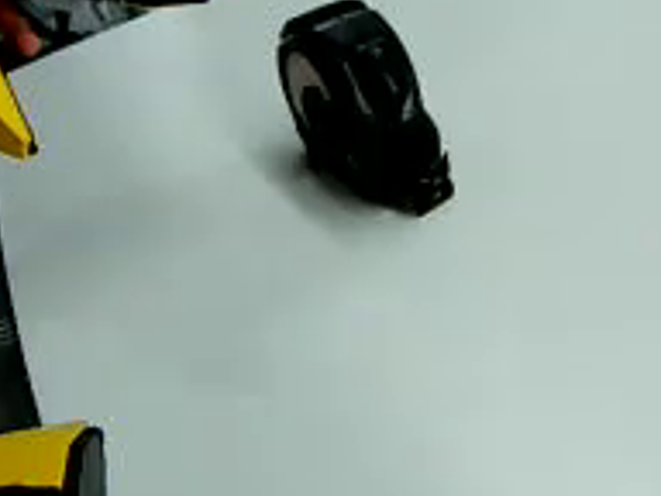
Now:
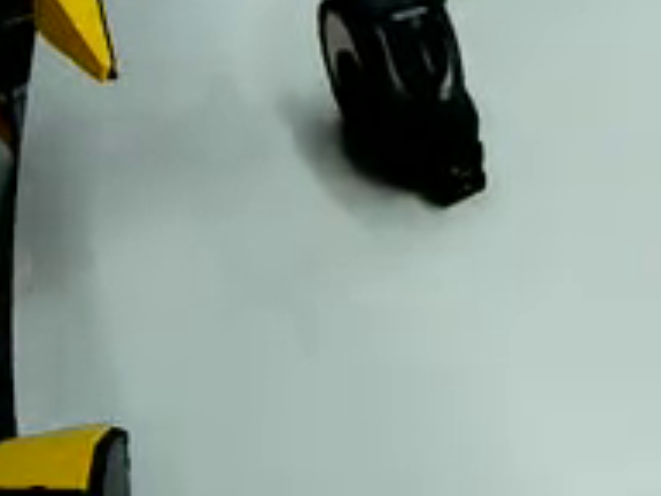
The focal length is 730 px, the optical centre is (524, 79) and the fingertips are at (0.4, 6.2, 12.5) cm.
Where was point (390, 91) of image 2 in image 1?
[360, 117]
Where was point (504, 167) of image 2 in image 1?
[465, 179]
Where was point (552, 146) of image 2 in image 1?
[508, 157]
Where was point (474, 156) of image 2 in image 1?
[441, 168]
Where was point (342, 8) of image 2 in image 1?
[305, 47]
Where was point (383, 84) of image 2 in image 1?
[352, 111]
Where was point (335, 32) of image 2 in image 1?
[299, 70]
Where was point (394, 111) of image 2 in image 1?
[362, 136]
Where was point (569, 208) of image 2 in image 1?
[529, 214]
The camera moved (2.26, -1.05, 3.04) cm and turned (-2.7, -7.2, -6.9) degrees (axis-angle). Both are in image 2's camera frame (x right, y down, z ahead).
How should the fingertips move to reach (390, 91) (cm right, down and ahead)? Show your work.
Match in image 1: (360, 117)
Lens distortion: small
With the camera's turn undone = (360, 117) rotated by (2.7, 7.2, 6.9) degrees = (453, 68)
Disparity in x = 453 - 390 = 63 px
Pixels from centre = 453 - 524 = -71 px
Depth = (focal length · move right - pixels from centre · move ahead) / disparity = (730 · 2.26 - (-71) · 3.04) / 63 = (1649.8 - (-215.84)) / 63 = 1865.64 / 63 = 29.6 cm
Right of the camera = (x - centre x) · depth / focal length = (390 - 524) · 29.6 / 730 = -5.4 cm
Down from the camera = (y - centre y) · depth / focal length = (91 - 79) · 29.6 / 730 = 0.5 cm
Offset = (right, down, depth) - fingertips = (-5.4, 0.5, 29.6) - (0.4, 6.2, 12.5) = (-5.8, -5.7, 17.1) cm
Between the fingers? no
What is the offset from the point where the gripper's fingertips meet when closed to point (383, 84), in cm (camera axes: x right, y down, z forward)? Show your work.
Match in image 1: (352, 111)
Lens distortion: small
With the camera's turn undone = (352, 111) rotated by (2.7, 7.2, 6.9) degrees = (446, 61)
Disparity in x = 446 - 383 = 63 px
Pixels from centre = 446 - 524 = -78 px
Depth = (focal length · move right - pixels from centre · move ahead) / disparity = (730 · 2.26 - (-78) · 3.04) / 63 = (1649.8 - (-237.12)) / 63 = 1886.92 / 63 = 30.0 cm
Right of the camera = (x - centre x) · depth / focal length = (383 - 524) · 30.0 / 730 = -5.8 cm
Down from the camera = (y - centre y) · depth / focal length = (84 - 79) · 30.0 / 730 = 0.2 cm
Offset = (right, down, depth) - fingertips = (-5.8, 0.2, 30.0) - (0.4, 6.2, 12.5) = (-6.2, -6.0, 17.5) cm
Between the fingers? no
